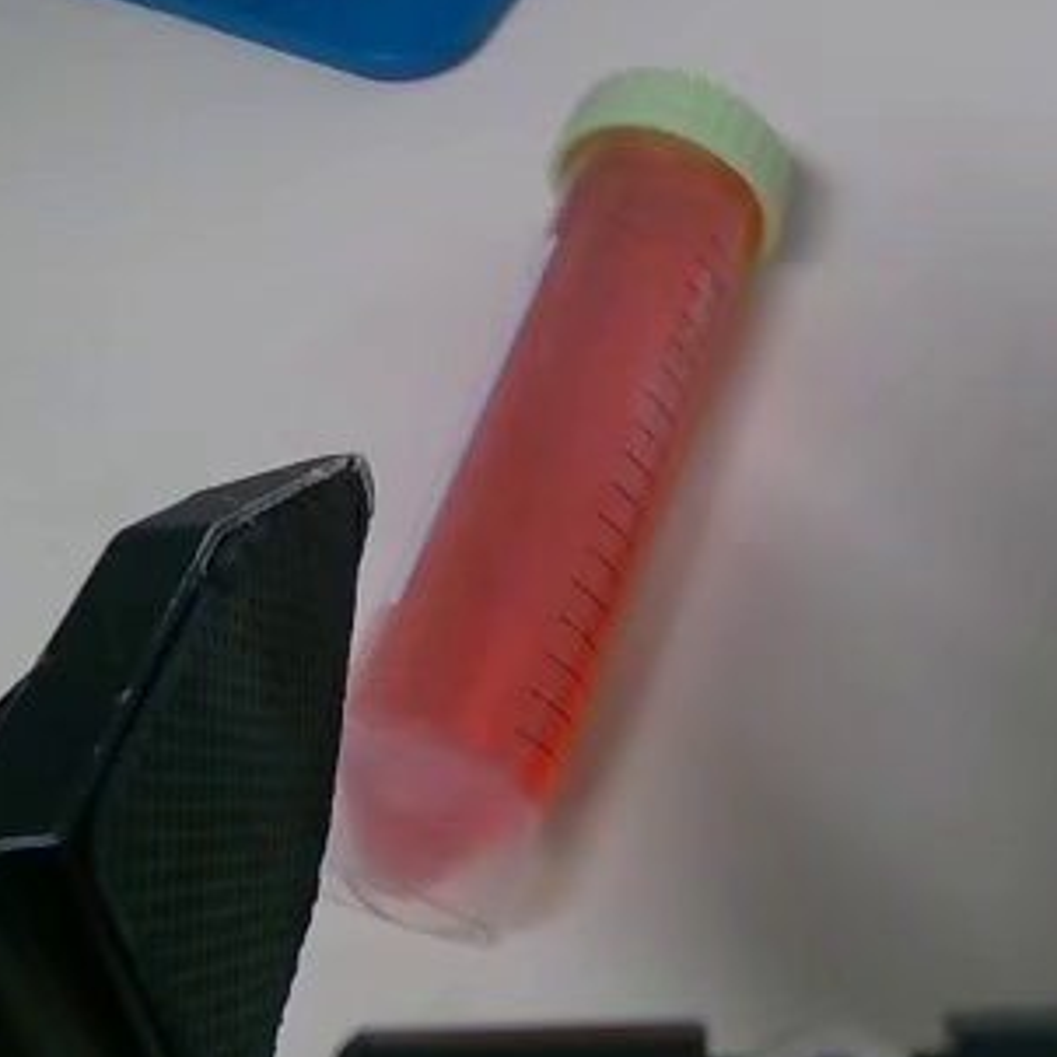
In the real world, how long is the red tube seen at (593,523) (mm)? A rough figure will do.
About 117 millimetres
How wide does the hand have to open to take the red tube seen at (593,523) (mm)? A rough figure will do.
About 26 millimetres
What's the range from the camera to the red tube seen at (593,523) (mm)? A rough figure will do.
About 165 millimetres
